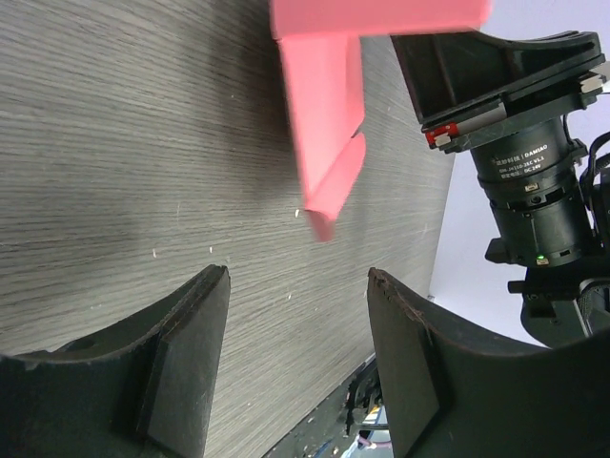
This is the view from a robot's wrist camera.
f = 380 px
Sideways distance, fingertips to the pink sheet seen at (316, 32)? (in cm) 0.8 centimetres to the right
Along the tool's pointing axis, how far past the tip is the pink sheet seen at (316, 32)? (in cm) about 6.6 centimetres
